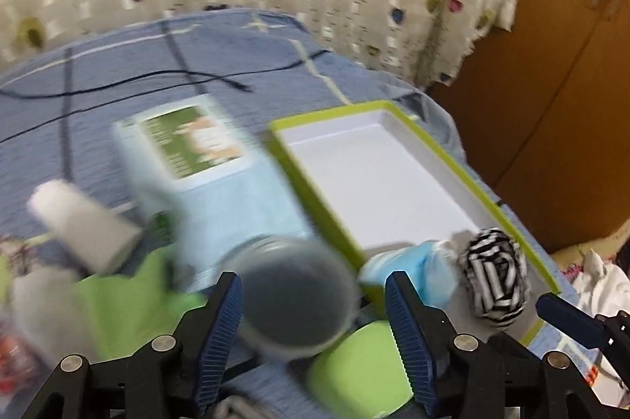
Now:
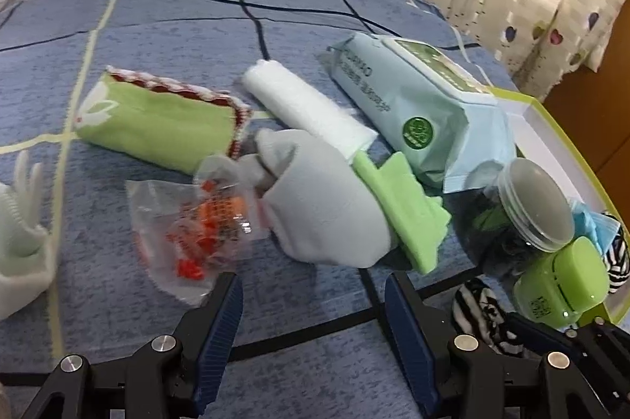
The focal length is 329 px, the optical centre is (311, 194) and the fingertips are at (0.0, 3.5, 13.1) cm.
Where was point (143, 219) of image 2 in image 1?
out of view
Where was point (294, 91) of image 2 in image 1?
[61, 212]
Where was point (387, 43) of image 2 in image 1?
[133, 131]
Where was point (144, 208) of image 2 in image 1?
out of view
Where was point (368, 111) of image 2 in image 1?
[138, 203]
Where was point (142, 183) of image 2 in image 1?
out of view
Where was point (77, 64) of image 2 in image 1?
out of view
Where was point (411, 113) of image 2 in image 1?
[153, 208]
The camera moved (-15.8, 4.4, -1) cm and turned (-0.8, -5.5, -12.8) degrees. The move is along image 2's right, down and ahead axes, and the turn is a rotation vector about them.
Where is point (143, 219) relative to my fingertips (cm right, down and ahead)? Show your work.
Same point in image 1: out of view, so can't triangulate
Depth by eye ≈ 14.8 cm
Right of the camera ≈ -8.3 cm
Down from the camera ≈ 1.2 cm
From the fingertips = (right, down, depth) - fingertips = (-8.3, 1.2, 14.8) - (0.0, 3.5, 13.1) = (-8.3, -2.3, 1.7) cm
If I closed now, would that point be between the fingertips? no
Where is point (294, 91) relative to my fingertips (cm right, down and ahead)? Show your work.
Same point in image 1: (61, 212)
Lens distortion: too large to triangulate
Depth by eye ≈ 22.5 cm
Right of the camera ≈ -1.2 cm
Down from the camera ≈ -7.3 cm
From the fingertips = (right, down, depth) - fingertips = (-1.2, -7.3, 22.5) - (0.0, 3.5, 13.1) = (-1.2, -10.8, 9.4) cm
If I closed now, would that point be between the fingertips? no
